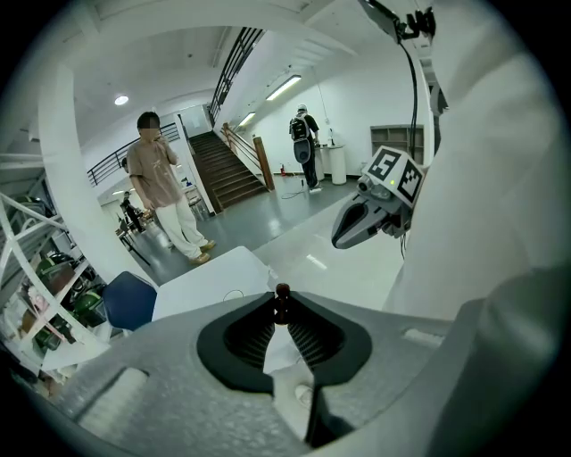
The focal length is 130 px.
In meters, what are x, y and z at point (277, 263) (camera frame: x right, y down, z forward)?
(-0.072, 0.363, 1.315)

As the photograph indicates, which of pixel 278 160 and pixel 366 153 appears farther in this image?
pixel 278 160

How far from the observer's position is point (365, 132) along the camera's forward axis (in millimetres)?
2008

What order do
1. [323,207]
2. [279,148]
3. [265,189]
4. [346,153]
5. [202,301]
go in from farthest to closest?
[279,148] > [265,189] > [346,153] > [323,207] > [202,301]

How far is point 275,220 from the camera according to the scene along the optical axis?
1942 mm

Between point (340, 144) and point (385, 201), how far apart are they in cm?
314.9

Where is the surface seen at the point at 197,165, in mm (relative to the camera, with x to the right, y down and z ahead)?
(-1741, -1250, 2288)

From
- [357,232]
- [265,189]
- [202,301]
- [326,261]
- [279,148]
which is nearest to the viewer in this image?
[357,232]

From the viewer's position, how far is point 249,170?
3.598m

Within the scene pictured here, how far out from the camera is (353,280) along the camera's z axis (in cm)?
106.3

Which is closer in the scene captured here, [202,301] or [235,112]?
[202,301]

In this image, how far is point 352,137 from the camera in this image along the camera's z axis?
225.1 centimetres

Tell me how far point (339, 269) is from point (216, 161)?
14.363 feet

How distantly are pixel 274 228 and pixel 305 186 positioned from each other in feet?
5.661

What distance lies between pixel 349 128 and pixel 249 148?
2.525 m

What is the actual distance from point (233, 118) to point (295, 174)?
3090 mm

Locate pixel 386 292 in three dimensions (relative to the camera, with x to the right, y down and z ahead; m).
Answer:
(0.848, 0.537, 0.890)

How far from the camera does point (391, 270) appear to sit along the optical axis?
1.024 meters

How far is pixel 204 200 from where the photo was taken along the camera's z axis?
254.7 cm

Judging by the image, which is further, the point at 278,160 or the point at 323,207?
the point at 278,160

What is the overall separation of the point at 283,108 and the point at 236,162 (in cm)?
213.1

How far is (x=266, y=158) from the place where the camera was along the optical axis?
2986mm

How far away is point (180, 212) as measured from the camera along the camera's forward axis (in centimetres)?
127.7
